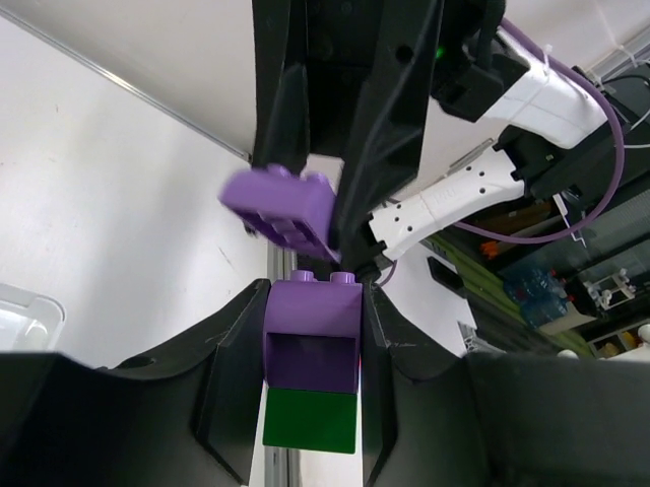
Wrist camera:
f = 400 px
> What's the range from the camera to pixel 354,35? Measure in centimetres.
Roughly 18.1 centimetres.
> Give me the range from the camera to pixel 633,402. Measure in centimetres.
It's 3.1 centimetres away.
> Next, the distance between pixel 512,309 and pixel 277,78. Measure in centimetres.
It comes to 408.3 centimetres.
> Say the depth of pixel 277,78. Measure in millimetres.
167 millimetres.
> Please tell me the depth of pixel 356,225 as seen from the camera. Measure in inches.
It's 6.4 inches away.
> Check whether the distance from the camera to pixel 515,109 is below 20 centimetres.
No
